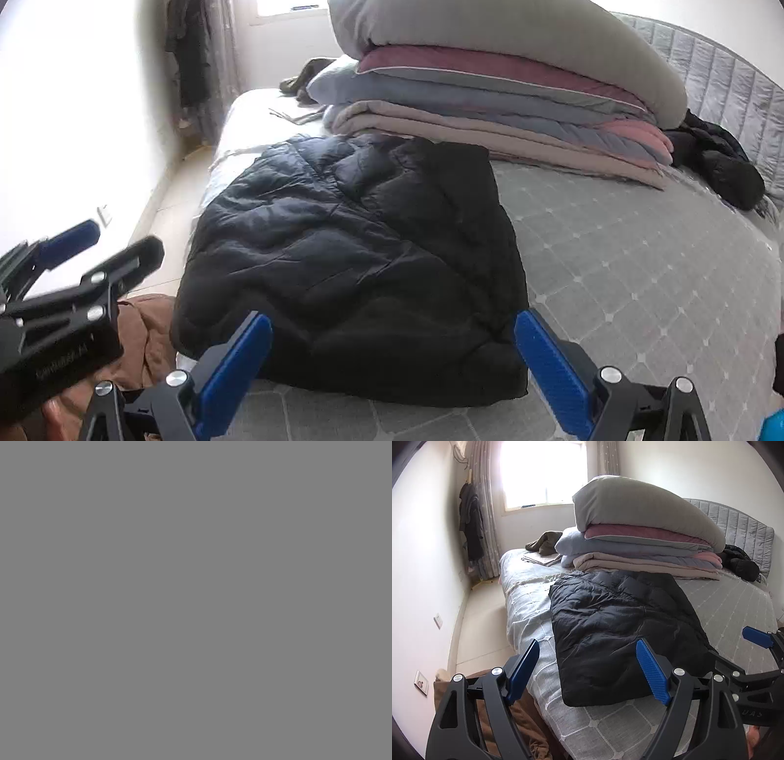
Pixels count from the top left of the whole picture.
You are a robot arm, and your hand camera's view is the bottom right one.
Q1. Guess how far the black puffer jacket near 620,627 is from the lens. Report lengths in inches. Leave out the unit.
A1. 8.9

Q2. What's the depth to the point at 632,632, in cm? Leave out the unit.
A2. 22.0

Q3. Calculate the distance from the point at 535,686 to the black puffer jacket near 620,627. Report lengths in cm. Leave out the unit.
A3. 20.4

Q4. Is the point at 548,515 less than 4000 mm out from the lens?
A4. yes

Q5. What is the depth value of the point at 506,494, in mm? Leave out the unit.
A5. 1514

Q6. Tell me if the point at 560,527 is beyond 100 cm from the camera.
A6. yes

